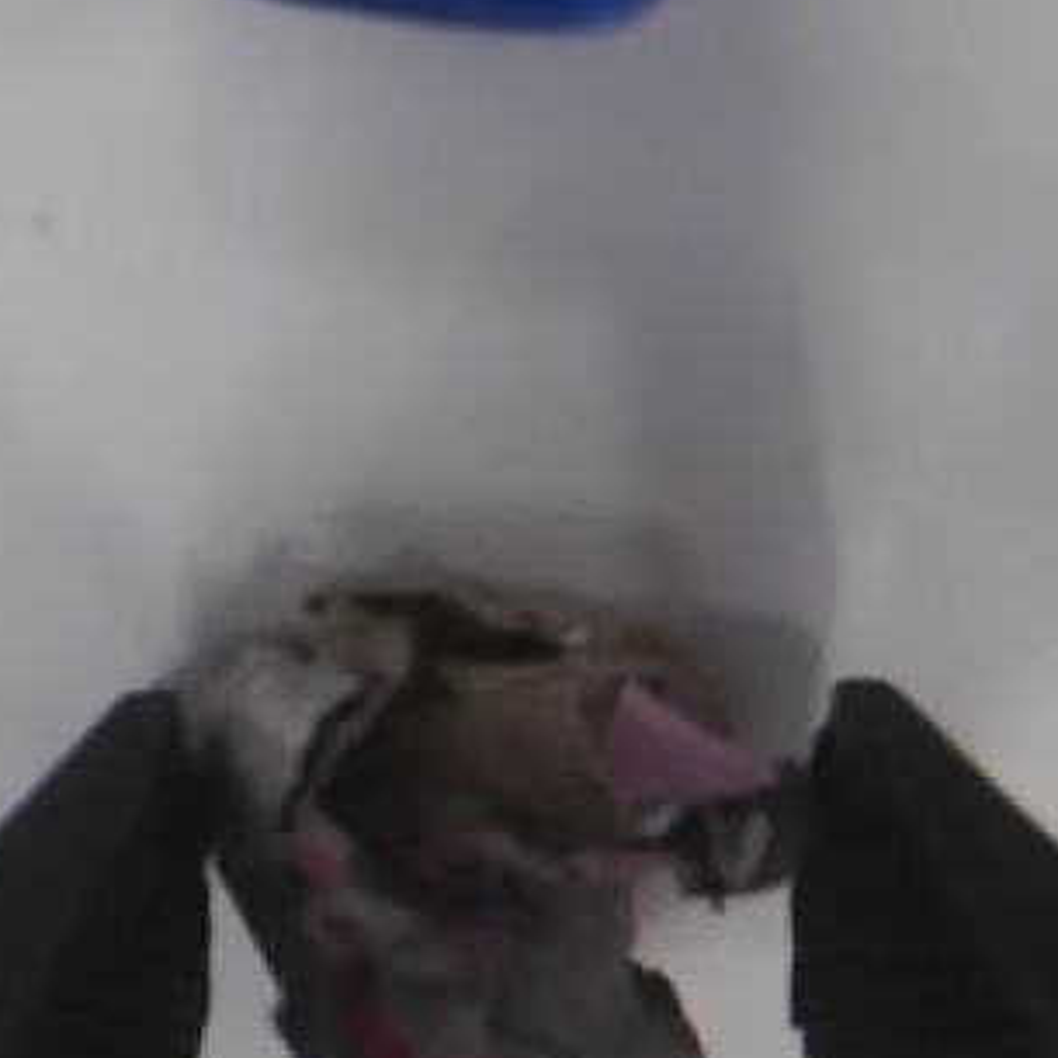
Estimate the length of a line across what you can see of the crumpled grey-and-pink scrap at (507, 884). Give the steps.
Actual size ~ 3.4 cm
Opposite edges: (272, 971), (800, 777)
Apparent size = sqrt((800 - 272)**2 + (971 - 777)**2) = 563 px
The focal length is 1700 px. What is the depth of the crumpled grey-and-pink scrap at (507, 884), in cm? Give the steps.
Depth = focal length * actual size / apparent size = 1700 * 3.4 / 563 = 10.3 cm
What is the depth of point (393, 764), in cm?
10.4
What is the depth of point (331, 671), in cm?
10.5
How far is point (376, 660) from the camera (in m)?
0.105
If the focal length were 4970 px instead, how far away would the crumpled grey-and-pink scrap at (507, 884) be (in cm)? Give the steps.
Depth = focal length * actual size / apparent size = 4970 * 3.4 / 563 = 30.0 cm
